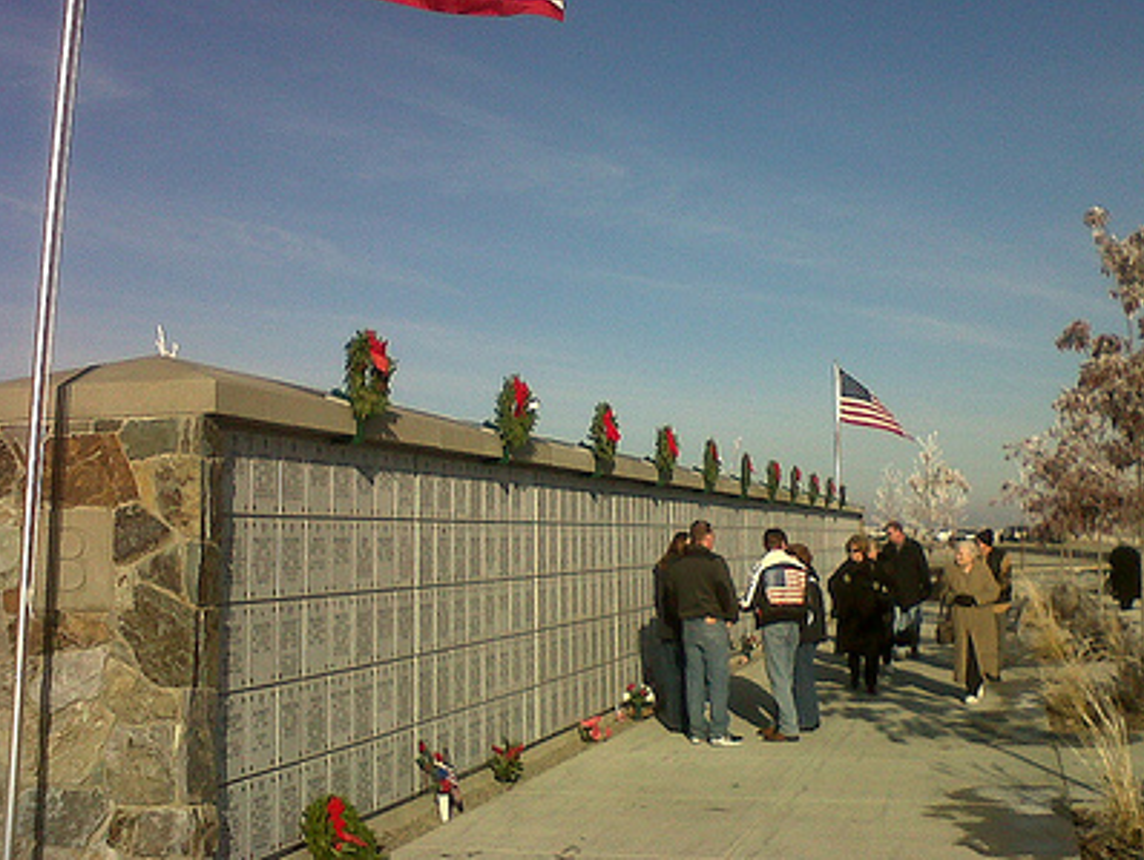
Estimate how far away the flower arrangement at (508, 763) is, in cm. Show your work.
Endpoints: (506, 739), (506, 786)
Real size ≈ 33.4 cm
Apparent size = 786 - 739 = 47 px
Focal length ≈ 1430 px
Distance = focal length · real size / apparent size = 1430 · 33.4 / 47 = 1016.2 cm
